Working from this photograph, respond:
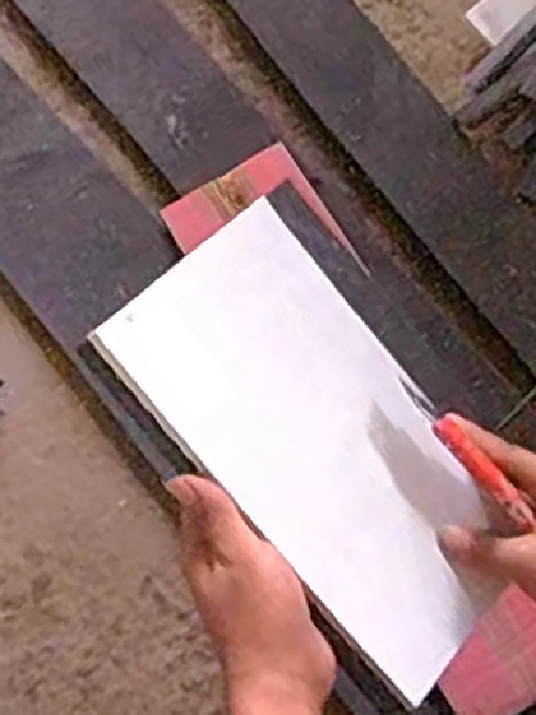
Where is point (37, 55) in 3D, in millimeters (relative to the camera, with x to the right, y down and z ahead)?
(-220, -291, 969)

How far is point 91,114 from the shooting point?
0.94 m

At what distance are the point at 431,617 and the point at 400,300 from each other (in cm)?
31.9

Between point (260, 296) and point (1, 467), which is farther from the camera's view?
point (1, 467)

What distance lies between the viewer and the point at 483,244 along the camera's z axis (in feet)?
2.77

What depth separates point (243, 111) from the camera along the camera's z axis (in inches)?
36.20

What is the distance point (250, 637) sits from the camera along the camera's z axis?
0.54 m

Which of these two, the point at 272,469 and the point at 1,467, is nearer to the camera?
the point at 272,469

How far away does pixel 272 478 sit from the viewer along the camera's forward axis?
0.58m

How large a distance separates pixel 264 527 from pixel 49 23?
631 millimetres

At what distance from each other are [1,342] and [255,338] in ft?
1.17

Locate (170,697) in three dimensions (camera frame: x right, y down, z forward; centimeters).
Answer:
(-6.9, 24.5, 77.0)

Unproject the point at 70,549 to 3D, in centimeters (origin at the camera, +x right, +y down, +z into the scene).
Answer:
(-15.1, 14.7, 81.9)

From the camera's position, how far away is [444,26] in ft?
3.03

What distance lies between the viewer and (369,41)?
3.041 ft

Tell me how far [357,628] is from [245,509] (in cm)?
9.2

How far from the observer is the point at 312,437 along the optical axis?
23.16 inches

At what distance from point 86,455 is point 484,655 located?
343mm

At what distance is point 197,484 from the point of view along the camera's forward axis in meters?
0.57

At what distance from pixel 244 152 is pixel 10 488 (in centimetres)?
34.7
